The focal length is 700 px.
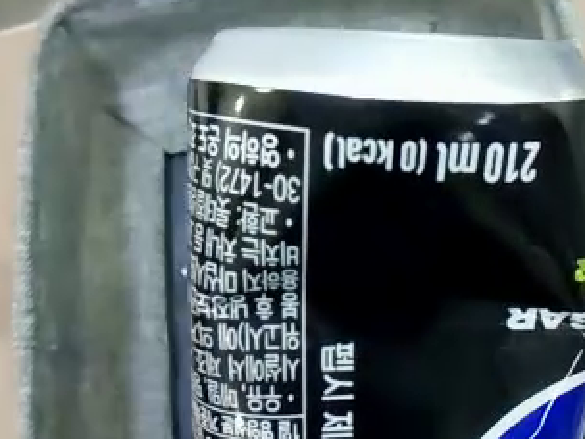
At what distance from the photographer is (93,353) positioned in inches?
11.87

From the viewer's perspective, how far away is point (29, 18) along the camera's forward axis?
164.0cm

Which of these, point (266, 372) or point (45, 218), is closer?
point (266, 372)

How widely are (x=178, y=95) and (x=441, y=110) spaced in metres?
0.284

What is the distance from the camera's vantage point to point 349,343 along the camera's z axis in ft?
0.259

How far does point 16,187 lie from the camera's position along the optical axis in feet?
1.317

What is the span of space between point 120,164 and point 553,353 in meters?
0.293

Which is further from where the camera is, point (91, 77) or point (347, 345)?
point (91, 77)

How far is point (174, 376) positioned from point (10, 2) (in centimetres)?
164.8

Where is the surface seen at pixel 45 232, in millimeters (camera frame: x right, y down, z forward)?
(-100, 4, 270)

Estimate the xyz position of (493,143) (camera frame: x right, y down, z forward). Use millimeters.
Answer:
(22, -8, 73)

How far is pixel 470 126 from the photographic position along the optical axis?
73 millimetres

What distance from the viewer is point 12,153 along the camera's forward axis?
410mm

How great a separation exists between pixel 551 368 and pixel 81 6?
0.260m

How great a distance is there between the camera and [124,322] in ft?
1.067

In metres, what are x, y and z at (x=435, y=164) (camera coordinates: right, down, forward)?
(0.015, -0.006, 0.074)

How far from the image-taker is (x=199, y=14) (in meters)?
0.301

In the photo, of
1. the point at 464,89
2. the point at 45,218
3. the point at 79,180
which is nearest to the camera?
the point at 464,89

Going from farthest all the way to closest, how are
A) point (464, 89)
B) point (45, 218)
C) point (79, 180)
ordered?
point (79, 180) > point (45, 218) > point (464, 89)

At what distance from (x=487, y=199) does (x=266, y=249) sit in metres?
0.025

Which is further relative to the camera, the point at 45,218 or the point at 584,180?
the point at 45,218

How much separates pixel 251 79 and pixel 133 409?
26.8 cm

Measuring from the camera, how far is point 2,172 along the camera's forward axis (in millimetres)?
408
